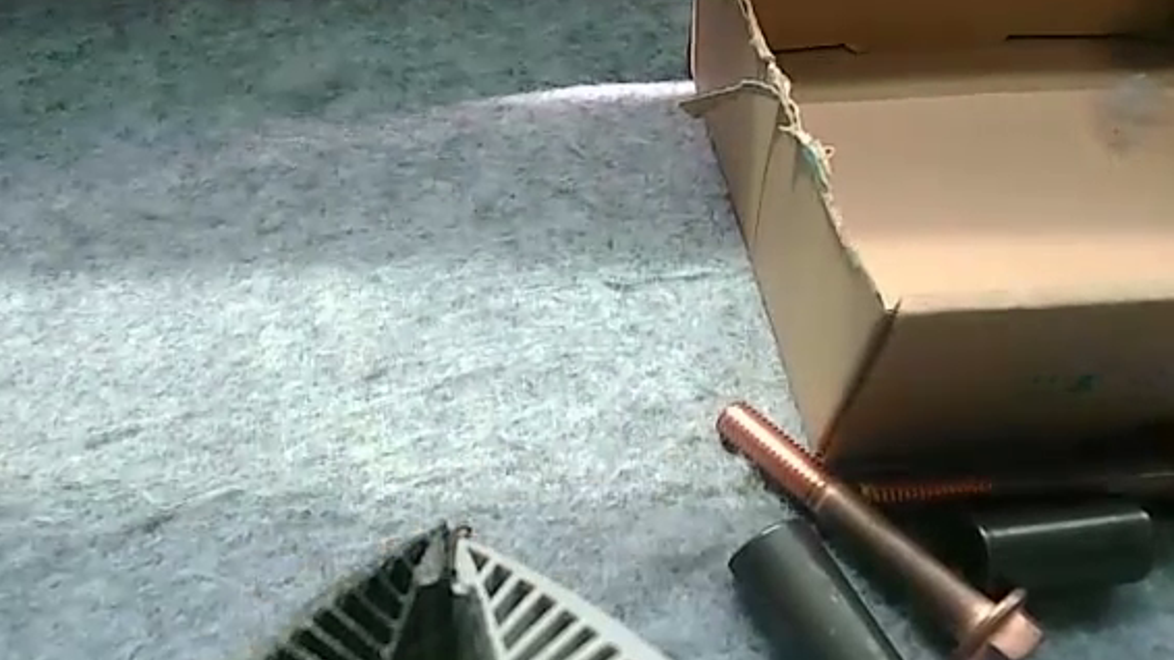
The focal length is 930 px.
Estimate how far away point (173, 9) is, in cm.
31.4
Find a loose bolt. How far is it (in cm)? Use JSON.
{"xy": [874, 544], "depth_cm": 18.5}
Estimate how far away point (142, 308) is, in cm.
23.7
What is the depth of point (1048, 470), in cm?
19.3
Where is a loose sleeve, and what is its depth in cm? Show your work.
Location: (820, 617)
Edge pixels: (772, 646), (855, 591)
Apparent size = √((855 − 772)² + (646 − 591)²) = 100 px
True size ≈ 1.8 cm
Depth = focal length × true size / apparent size = 930 × 1.8 / 100 = 16.7 cm
